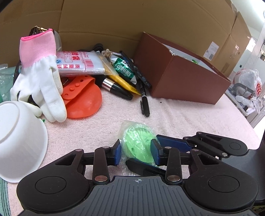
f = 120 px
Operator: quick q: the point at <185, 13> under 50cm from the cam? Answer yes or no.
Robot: Yes
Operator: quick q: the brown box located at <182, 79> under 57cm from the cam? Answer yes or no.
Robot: Yes
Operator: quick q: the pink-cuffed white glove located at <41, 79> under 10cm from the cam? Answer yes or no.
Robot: No
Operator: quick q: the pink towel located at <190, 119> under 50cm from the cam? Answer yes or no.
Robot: Yes
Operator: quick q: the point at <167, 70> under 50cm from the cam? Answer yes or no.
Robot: Yes
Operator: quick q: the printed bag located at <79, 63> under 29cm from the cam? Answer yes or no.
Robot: Yes
